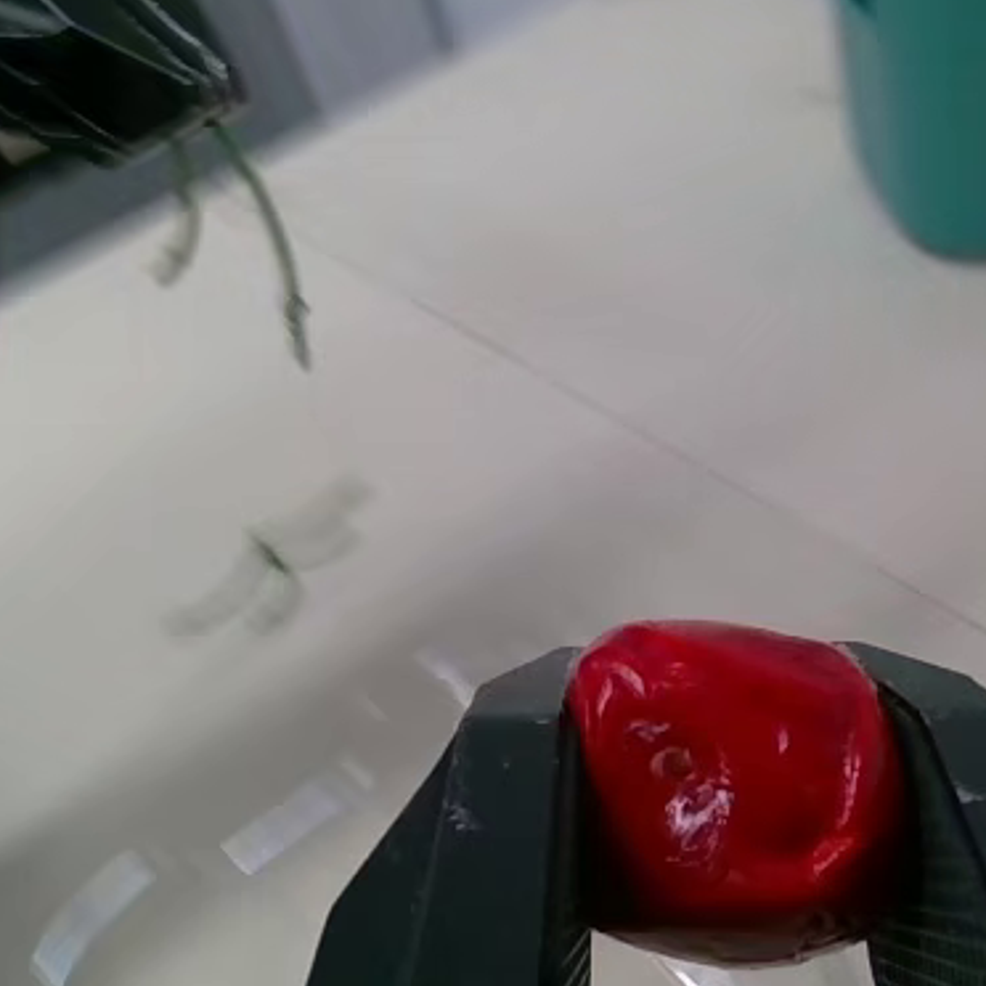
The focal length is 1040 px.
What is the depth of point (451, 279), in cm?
55.6
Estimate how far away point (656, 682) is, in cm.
7.6
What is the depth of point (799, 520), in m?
0.38
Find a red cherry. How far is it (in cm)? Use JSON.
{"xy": [738, 746], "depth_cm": 7.3}
